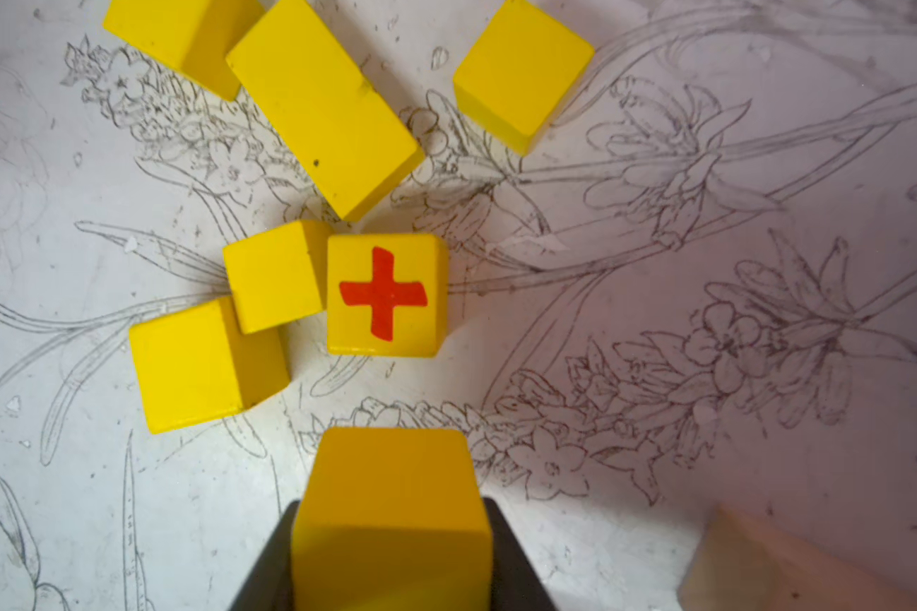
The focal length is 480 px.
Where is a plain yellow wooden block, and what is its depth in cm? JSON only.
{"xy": [393, 544], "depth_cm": 7.4}
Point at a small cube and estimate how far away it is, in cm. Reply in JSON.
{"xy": [521, 70], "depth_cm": 11.7}
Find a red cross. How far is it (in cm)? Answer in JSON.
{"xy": [383, 294], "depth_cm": 11.9}
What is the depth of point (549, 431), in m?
0.14
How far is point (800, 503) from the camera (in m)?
0.13
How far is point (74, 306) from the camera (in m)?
0.17
